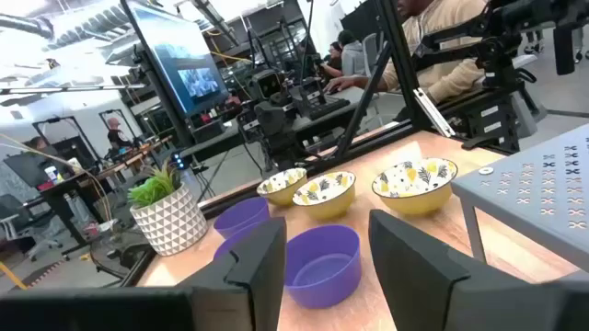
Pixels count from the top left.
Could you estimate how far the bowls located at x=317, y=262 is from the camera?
16.8 inches

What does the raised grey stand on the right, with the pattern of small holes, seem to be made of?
It seems to be made of metal.

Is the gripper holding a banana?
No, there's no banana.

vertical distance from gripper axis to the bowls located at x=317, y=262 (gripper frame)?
Down: 8.5 inches

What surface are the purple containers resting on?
A light wooden tabletop.

